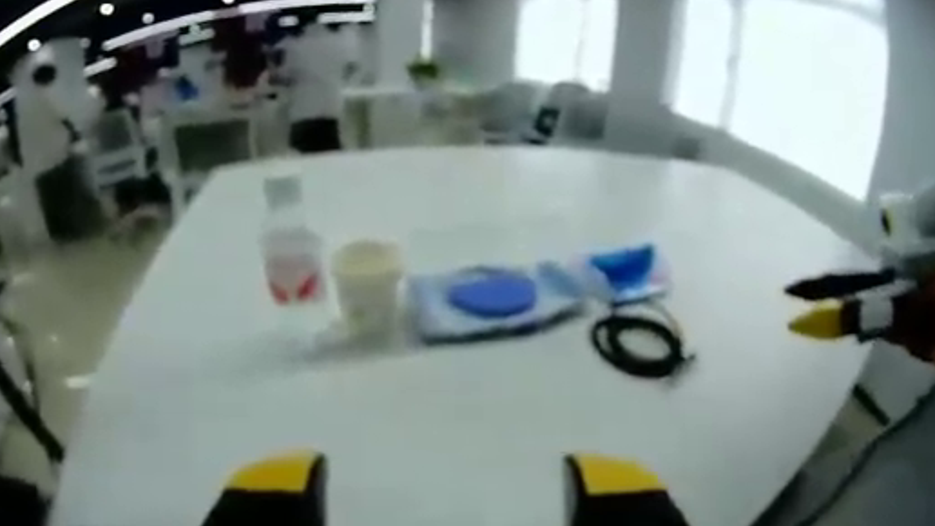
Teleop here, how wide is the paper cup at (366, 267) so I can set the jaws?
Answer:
Maybe 5.7 cm.
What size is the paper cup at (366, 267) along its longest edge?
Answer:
My estimate is 9.5 cm.
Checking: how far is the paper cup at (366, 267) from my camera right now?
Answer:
Looks like 35.4 cm.
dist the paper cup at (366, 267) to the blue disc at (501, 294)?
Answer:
Estimated: 16.8 cm.
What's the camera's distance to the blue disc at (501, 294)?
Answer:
About 44.6 cm.
